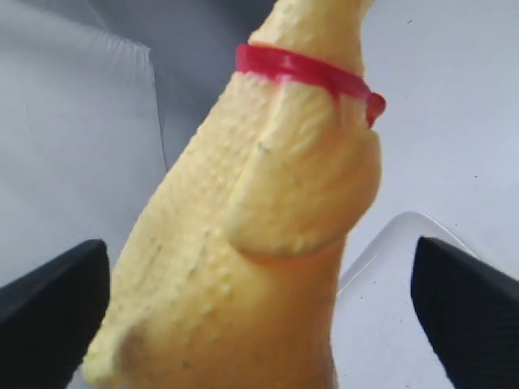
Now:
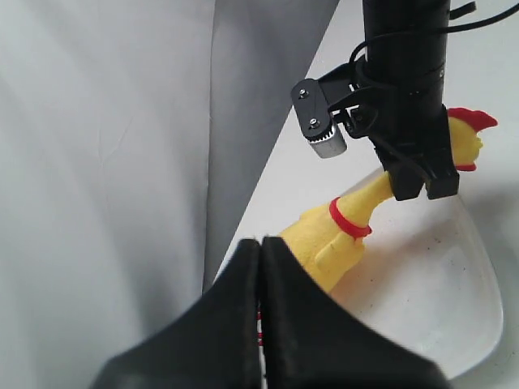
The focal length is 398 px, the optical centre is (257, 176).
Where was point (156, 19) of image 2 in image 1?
[96, 125]
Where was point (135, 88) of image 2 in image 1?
[84, 201]
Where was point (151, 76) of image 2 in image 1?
[100, 184]
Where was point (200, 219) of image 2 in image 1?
hidden
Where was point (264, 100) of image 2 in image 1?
hidden
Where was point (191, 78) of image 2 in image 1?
[146, 176]
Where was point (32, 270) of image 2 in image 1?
out of view
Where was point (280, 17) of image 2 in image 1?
hidden
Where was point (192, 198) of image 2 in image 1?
hidden
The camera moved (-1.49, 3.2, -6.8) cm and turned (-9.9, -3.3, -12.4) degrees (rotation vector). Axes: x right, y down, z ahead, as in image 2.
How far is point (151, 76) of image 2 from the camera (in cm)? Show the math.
In image 1: (100, 184)
Lens distortion: small
Without the rotation = (100, 184) rotated by (9.9, 3.3, 12.4) degrees = (133, 84)
Parallax in x = 133 - 151 = -18 px
Pixels from centre = 133 - 257 = -124 px
Depth = (focal length * move right - pixels from centre * move ahead) / parallax = (398 * (-1.49) - (-124) * (-6.8)) / (-18) = (-593.02 - 843.2) / (-18) = -1436.22 / (-18) = 79.8 cm
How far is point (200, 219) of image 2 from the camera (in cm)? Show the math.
In image 1: hidden, so can't triangulate
Depth by eye ~ 91.2 cm
